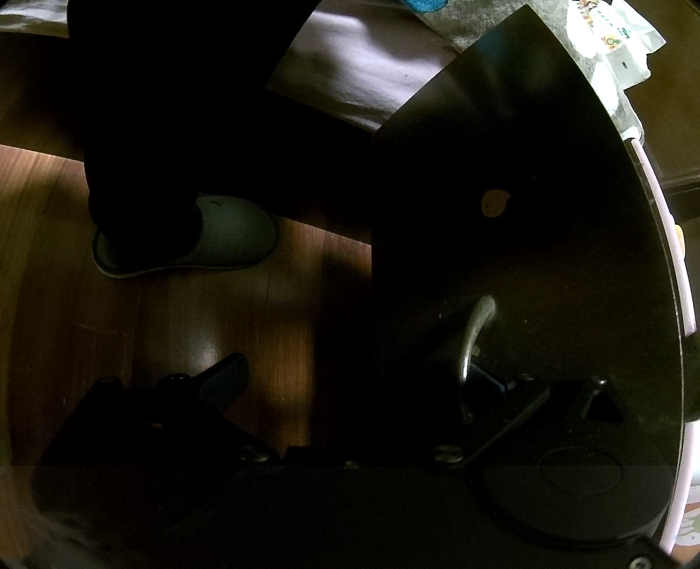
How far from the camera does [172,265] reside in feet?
1.021

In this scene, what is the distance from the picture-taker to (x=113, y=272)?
282mm

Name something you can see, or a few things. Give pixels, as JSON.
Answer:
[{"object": "curved metal handle", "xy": [475, 333]}]

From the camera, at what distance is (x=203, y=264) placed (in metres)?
0.332
